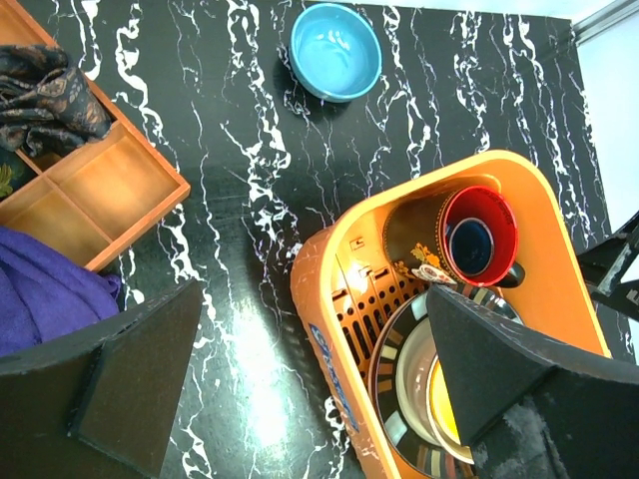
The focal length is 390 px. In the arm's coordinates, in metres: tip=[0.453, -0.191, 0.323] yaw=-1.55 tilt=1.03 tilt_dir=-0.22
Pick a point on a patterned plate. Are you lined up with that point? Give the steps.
Patterned plate: pixel (382, 375)
Where the gripper would land, going straight down: (216, 289)
Gap right in the image ≈ 0.172 m
Gap up in the image ≈ -0.092 m
Image right, in the arm's axes = (cos(yaw), sin(yaw)) = (cos(-1.55), sin(-1.55)) = (0.021, -1.000)
Image up, in the arm's axes = (-sin(yaw), cos(yaw)) = (1.000, 0.021)
Move = gap right × image right + gap up × image up = 0.172 × (0.021, -1.000) + (-0.092) × (1.000, 0.021) = (-0.088, -0.174) m
New position = tip + move = (0.453, -0.191) + (-0.088, -0.174) = (0.365, -0.365) m
Length of the move = √((-0.088)² + (-0.174)²) = 0.195 m
Lined up (within 0.02 m)? 0.195 ≥ 0.02, so no
